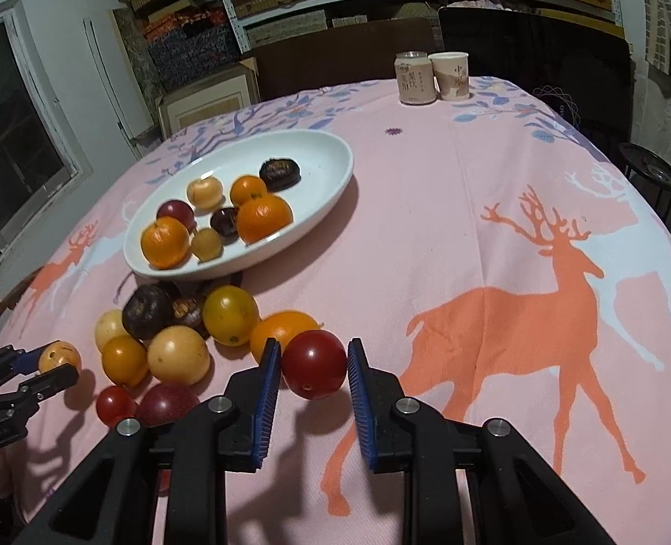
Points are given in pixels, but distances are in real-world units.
(1) Pixel x=194, y=86 from pixel x=288, y=24, distance? Answer in a sentence.
Solution: Measured in 3D, the distance from pixel x=194, y=86 to pixel x=288, y=24 is 23.5 inches.
(2) For this image, determine the depth of pixel x=164, y=340. Tell me briefly.
Solution: In camera coordinates, pixel x=164, y=340 has a depth of 6.3 inches.
(3) Find the distance between pixel x=72, y=207 and the camera. Tell me briefly.
Solution: The camera is separated from pixel x=72, y=207 by 39.9 inches.
